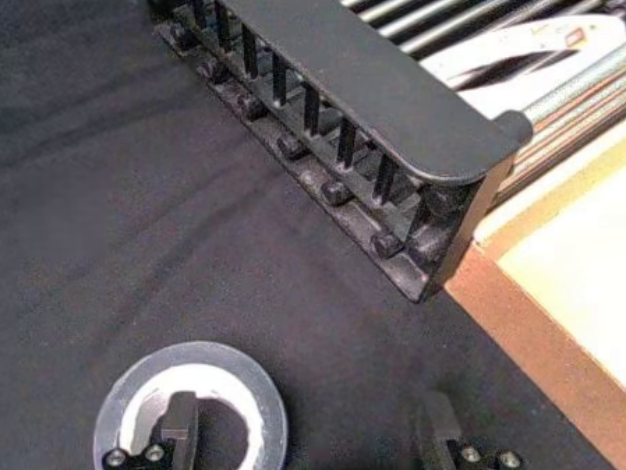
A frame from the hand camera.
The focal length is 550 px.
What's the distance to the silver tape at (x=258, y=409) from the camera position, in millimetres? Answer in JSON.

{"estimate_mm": 170}

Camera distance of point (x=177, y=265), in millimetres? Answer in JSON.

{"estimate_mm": 225}

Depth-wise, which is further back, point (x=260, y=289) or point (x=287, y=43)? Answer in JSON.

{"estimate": "point (x=260, y=289)"}

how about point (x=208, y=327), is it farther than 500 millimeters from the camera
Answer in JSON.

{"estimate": false}

